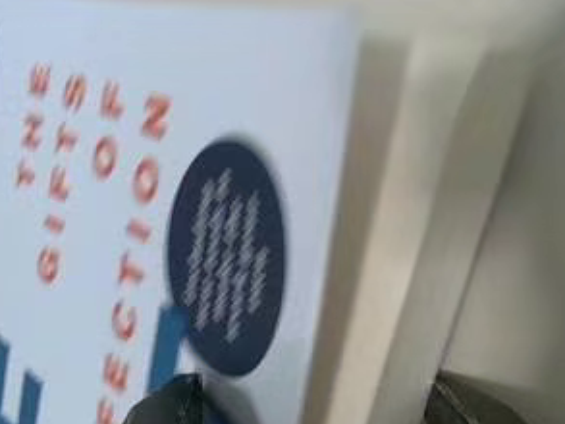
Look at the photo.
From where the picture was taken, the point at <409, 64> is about 9 centimetres away.
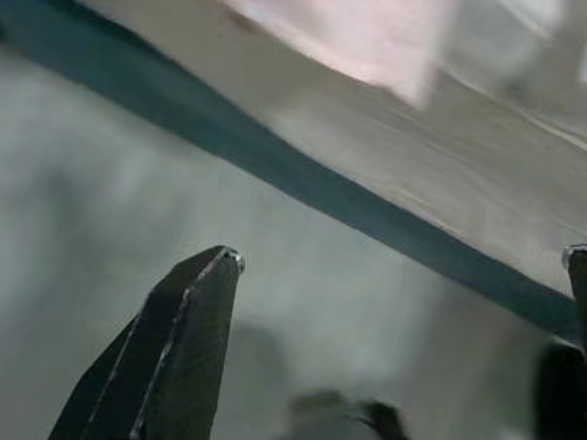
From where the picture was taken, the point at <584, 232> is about 36 centimetres away.
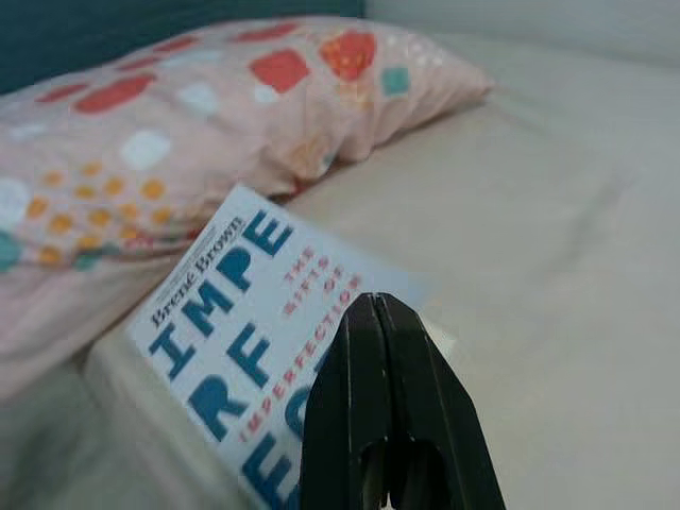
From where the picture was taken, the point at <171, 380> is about 28 centimetres away.
